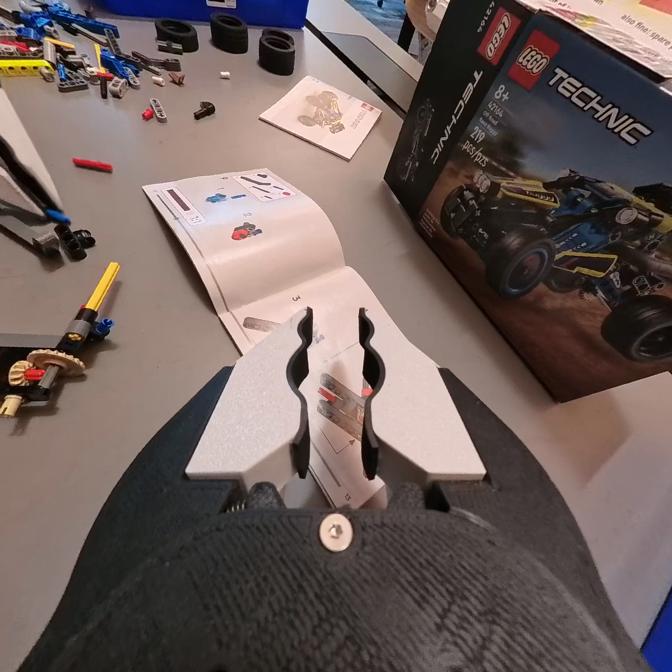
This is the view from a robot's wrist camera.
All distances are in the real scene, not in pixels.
Query: how far point [19, 361] from point [117, 426]
Roughly is fine. Say it as you would aloud.
Result: Five centimetres.
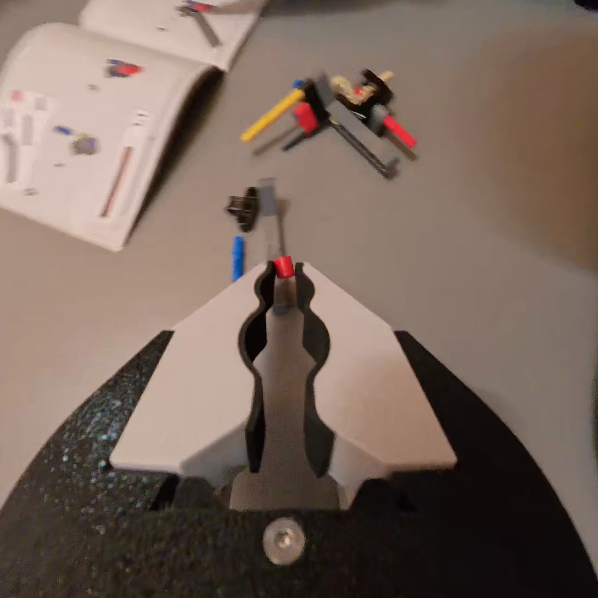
Query: how far point [333, 105] from point [126, 187]
Roughly is fine. Say it as you would aloud.
Result: Twelve centimetres.
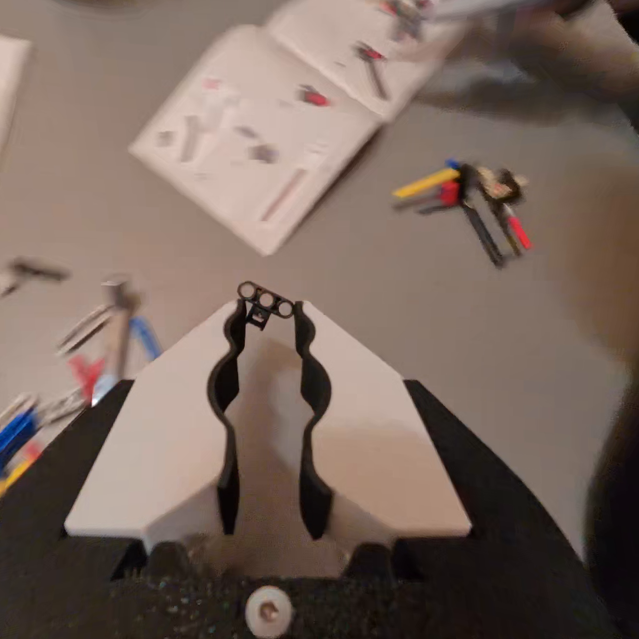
Query: how far point [313, 85] from point [495, 351]
Roughly is fine. Say it as you would aloud.
Result: Twenty centimetres.
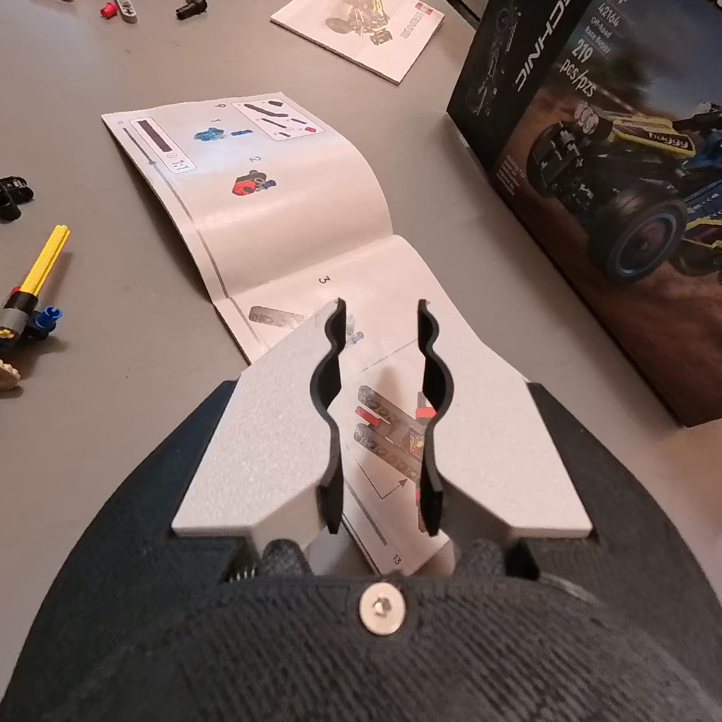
Query: how far point [554, 430] from point [287, 678]
Roughly is fine. Say it as you would aloud.
Result: Six centimetres.
